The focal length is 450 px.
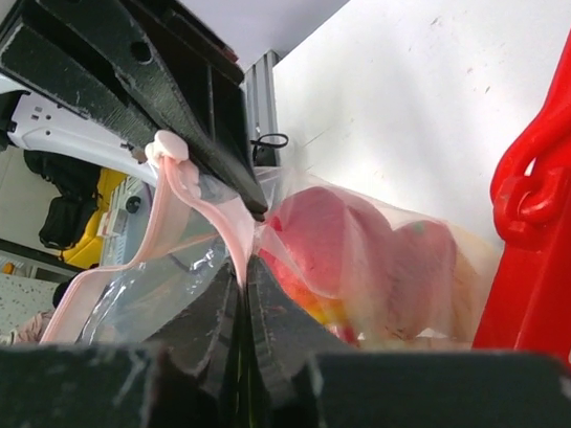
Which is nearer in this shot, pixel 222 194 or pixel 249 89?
pixel 222 194

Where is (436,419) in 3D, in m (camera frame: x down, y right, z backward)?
(0.013, 0.010, -0.030)

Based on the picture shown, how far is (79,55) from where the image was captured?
175 mm

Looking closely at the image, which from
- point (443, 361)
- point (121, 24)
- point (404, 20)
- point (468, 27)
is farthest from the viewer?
point (404, 20)

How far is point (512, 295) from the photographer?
0.137 m

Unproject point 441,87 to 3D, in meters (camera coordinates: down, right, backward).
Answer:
(-0.136, 0.164, -0.496)

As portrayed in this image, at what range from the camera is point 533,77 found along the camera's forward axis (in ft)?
1.395

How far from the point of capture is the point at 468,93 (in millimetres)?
468

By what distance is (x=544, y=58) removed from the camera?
0.425 m

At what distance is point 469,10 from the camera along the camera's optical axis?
0.507 metres

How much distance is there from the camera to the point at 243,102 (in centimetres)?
22.5

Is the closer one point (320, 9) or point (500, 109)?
point (500, 109)

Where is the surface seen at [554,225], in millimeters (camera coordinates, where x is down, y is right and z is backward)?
(3, 76, -136)

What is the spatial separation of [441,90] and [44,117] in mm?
441

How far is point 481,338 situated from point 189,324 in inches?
3.74

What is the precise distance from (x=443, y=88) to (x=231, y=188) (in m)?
0.379

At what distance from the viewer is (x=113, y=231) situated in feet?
3.176

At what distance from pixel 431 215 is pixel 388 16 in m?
0.306

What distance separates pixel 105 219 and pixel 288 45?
0.572 meters

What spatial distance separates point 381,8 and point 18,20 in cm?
55.0

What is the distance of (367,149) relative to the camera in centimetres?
54.1

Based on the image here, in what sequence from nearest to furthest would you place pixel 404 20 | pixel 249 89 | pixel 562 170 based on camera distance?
pixel 562 170, pixel 404 20, pixel 249 89

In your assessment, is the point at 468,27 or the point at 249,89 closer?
the point at 468,27
